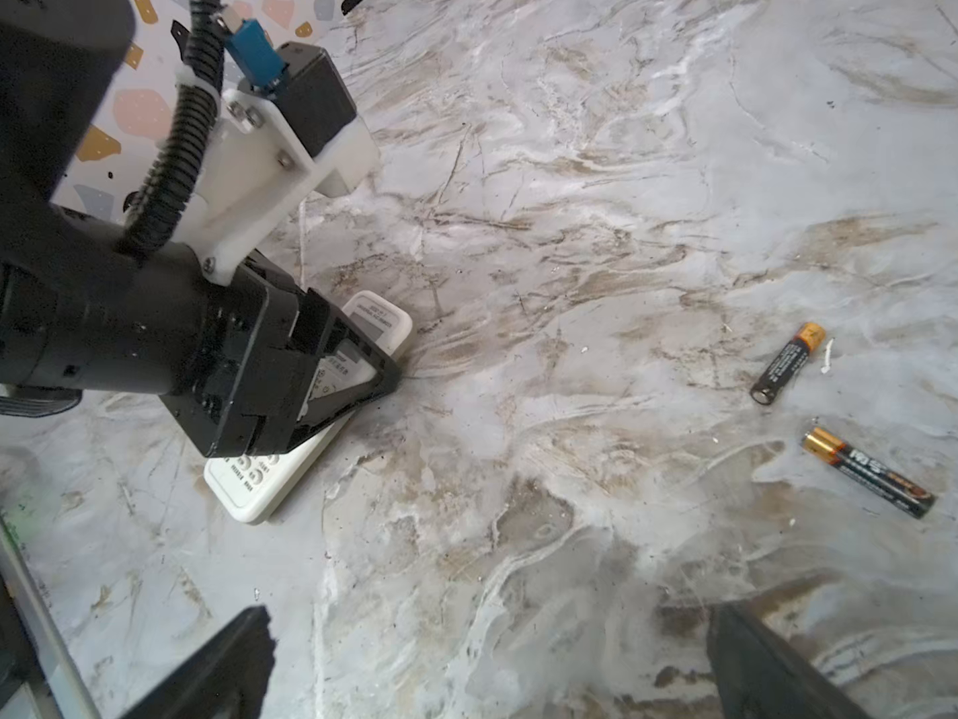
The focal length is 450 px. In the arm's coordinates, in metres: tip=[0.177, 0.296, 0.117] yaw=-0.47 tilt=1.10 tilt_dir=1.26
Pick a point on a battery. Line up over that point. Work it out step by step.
Battery: pixel (882, 480)
Where the gripper would land: (564, 665)
Offset right in the image: about 0.127 m
Offset up in the image: about 0.052 m
Image right, in the arm's axes = (cos(yaw), sin(yaw)) = (cos(-0.47), sin(-0.47)) = (0.892, -0.453)
Image up, in the arm's axes = (-sin(yaw), cos(yaw)) = (0.453, 0.892)
Move = offset right * image right + offset up * image up = 0.127 * (0.892, -0.453) + 0.052 * (0.453, 0.892) = (0.137, -0.011) m
Target = tip + move = (0.177, 0.296) + (0.137, -0.011) = (0.314, 0.285) m
Length of the move = sqrt(0.137^2 + (-0.011)^2) = 0.137 m
Lined up before the move (within 0.02 m)? 0.137 >= 0.02, so no
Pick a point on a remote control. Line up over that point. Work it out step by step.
Remote control: pixel (250, 483)
Where the gripper would land: (564, 665)
Offset right in the image: about -0.149 m
Offset up in the image: about 0.076 m
Image right, in the arm's axes = (cos(yaw), sin(yaw)) = (cos(-0.47), sin(-0.47)) = (0.892, -0.453)
Image up, in the arm's axes = (-sin(yaw), cos(yaw)) = (0.453, 0.892)
Move = offset right * image right + offset up * image up = -0.149 * (0.892, -0.453) + 0.076 * (0.453, 0.892) = (-0.098, 0.135) m
Target = tip + move = (0.177, 0.296) + (-0.098, 0.135) = (0.079, 0.431) m
Length of the move = sqrt((-0.098)^2 + 0.135^2) = 0.167 m
Lined up before the move (within 0.02 m)? 0.167 >= 0.02, so no
